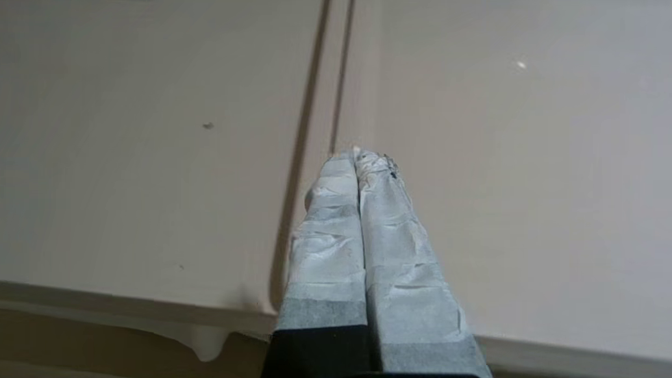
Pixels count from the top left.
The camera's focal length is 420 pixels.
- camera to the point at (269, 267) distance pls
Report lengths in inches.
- 8.7 in
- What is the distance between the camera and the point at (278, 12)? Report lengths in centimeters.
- 34.3 cm
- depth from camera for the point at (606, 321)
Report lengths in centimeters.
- 21.2 cm
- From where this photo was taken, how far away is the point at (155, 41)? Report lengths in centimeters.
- 31.6 cm
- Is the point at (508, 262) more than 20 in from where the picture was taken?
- no
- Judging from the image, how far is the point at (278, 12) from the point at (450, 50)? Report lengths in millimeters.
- 144 mm
